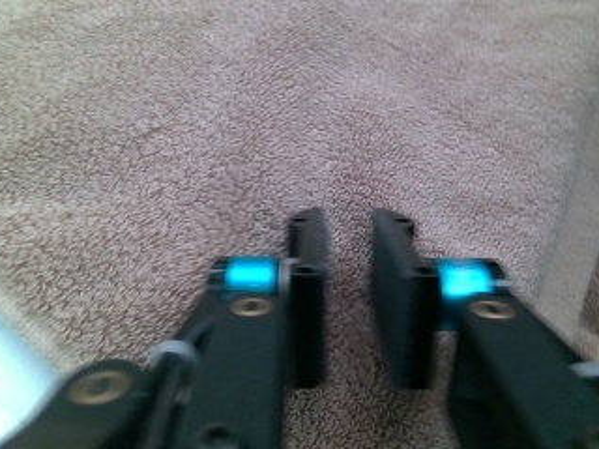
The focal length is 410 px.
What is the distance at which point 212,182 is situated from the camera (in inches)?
5.04

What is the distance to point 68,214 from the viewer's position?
0.396 feet

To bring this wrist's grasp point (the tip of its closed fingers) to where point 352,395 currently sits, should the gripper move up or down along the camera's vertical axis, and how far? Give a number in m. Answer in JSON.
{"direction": "down", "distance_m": 0.031}

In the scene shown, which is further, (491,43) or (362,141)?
(491,43)

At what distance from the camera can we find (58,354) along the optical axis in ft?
0.328

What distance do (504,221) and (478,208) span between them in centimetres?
1.4

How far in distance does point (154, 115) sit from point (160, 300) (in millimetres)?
73

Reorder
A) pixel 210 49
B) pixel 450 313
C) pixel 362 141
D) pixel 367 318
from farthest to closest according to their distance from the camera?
pixel 210 49 > pixel 362 141 > pixel 367 318 > pixel 450 313

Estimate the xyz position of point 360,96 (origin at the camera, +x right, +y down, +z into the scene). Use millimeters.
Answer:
(23, -48, 150)

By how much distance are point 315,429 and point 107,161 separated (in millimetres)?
101

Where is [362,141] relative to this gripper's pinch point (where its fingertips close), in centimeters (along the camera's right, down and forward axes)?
(0.9, -3.6, 2.6)

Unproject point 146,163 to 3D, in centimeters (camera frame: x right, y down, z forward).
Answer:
(-4.9, -1.9, 13.1)

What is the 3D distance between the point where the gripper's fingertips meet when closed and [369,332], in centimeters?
2.5

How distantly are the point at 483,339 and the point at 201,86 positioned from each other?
12.8 centimetres

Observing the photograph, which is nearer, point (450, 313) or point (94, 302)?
point (450, 313)

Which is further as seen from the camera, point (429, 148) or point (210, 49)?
point (210, 49)

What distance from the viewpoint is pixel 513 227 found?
114mm

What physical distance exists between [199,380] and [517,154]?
13.3cm

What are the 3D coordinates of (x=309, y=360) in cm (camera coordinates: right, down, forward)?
(0.2, 2.7, 8.2)

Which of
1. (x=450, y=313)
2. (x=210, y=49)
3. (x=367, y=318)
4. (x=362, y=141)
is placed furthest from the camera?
(x=210, y=49)

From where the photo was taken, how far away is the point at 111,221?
120mm

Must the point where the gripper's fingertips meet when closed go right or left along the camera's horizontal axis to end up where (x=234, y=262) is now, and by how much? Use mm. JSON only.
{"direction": "left", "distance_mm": 25}

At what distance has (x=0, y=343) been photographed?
0.101 metres

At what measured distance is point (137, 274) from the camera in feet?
0.371

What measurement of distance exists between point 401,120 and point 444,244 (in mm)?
56

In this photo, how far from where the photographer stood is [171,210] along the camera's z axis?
0.404ft

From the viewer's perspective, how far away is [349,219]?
0.111m
